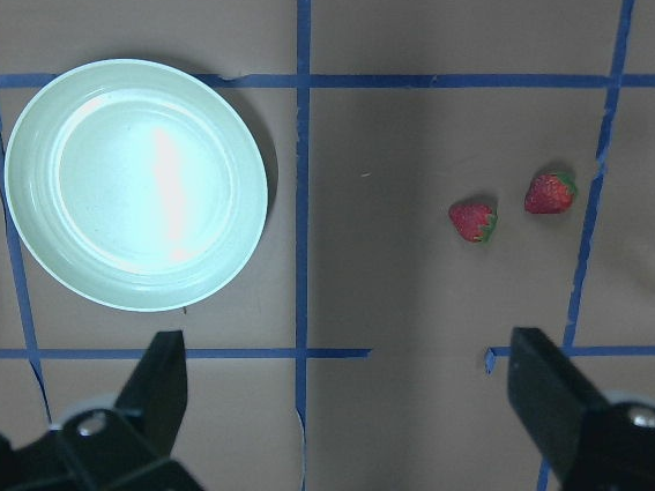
Camera distance of the plate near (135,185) (centimeters)?
Roughly 42.9 centimeters.
Compute the lateral displacement of the plate from the center of the fingertips. (in centimeters)
Left: 15.4 centimeters.
The plate relative to the end effector axis, up/down, as seen from the wrist camera (centimeters)?
Up: 0.3 centimeters.
